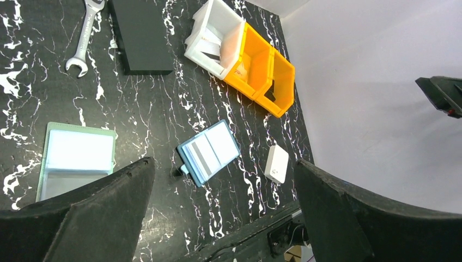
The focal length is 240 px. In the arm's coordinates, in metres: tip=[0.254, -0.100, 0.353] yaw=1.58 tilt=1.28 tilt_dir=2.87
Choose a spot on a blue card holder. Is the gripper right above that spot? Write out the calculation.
Blue card holder: pixel (207, 152)
Going straight down, the gripper lands at: (87, 188)
Error right in the picture ~ 0.238 m
Error up in the picture ~ 0.093 m
Picture right, in the arm's axes = (cos(yaw), sin(yaw)) = (cos(1.58), sin(1.58)) = (-0.009, 1.000)
Picture up, in the arm's axes = (-sin(yaw), cos(yaw)) = (-1.000, -0.009)
Move = error right * picture right + error up * picture up = 0.238 * (-0.009, 1.000) + 0.093 * (-1.000, -0.009) = (-0.095, 0.237) m
New position = tip + move = (0.254, -0.100) + (-0.095, 0.237) = (0.159, 0.137) m
Length of the move = sqrt((-0.095)**2 + 0.237**2) = 0.255 m
Lined up (within 0.02 m)? 0.255 >= 0.02, so no
